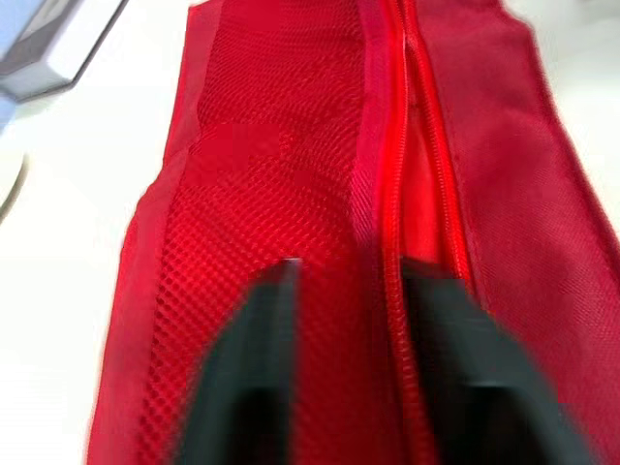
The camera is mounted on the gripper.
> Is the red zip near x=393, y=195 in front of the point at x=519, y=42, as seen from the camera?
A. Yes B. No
A
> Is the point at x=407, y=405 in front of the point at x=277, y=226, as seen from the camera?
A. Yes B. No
A
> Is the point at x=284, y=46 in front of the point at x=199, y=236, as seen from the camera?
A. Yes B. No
B
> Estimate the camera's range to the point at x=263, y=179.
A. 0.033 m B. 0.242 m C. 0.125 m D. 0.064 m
C
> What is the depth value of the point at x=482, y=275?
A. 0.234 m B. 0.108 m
B
